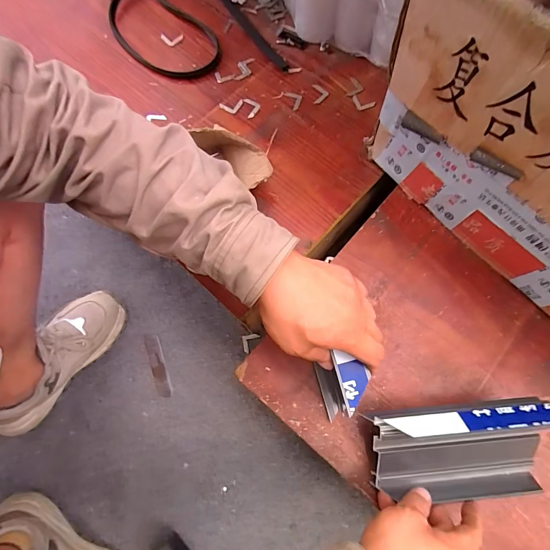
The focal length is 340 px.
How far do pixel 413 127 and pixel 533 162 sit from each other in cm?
13.3

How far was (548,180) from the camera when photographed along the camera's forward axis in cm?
30.5

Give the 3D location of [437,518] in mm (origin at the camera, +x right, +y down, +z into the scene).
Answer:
(171, 255, 337)

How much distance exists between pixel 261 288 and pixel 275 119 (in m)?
0.367

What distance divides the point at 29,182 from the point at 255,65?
17.32 inches

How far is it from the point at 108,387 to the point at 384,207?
54.2 cm

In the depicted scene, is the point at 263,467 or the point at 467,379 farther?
the point at 263,467

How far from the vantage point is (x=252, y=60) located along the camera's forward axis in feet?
1.898

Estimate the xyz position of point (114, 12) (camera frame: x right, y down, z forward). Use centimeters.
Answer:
(-26.8, -44.2, 60.2)

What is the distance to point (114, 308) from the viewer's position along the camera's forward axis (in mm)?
605

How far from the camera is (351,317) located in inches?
11.59

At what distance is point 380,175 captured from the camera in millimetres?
502

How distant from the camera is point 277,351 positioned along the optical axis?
1.424 feet

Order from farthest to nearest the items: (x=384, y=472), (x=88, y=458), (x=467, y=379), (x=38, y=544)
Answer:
(x=88, y=458) → (x=38, y=544) → (x=467, y=379) → (x=384, y=472)

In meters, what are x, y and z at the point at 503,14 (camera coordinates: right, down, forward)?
(0.169, -0.192, 0.246)

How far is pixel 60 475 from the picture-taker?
0.561 metres

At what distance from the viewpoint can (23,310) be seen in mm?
403

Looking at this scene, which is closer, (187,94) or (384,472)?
(384,472)

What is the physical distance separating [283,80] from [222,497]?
68.0 cm

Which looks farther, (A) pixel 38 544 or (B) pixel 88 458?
(B) pixel 88 458

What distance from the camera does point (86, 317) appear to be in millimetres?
583

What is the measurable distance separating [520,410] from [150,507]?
544mm

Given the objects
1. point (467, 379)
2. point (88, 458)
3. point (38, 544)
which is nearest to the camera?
point (467, 379)
